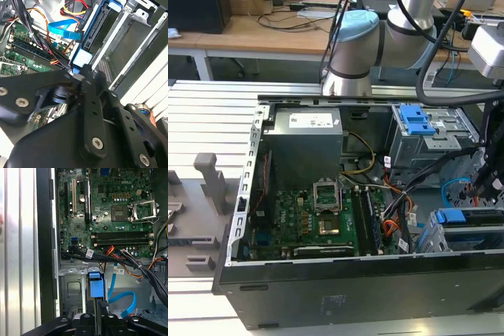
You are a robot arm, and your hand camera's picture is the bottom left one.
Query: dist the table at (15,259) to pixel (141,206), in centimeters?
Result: 37.2 centimeters
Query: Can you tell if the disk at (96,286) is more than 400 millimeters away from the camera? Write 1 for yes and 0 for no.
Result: 0
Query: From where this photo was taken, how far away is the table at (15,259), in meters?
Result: 0.385 meters
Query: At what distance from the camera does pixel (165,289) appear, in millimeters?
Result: 267 millimeters
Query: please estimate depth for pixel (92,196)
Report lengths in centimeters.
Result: 36.9 centimeters
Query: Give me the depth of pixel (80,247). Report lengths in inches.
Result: 14.0 inches
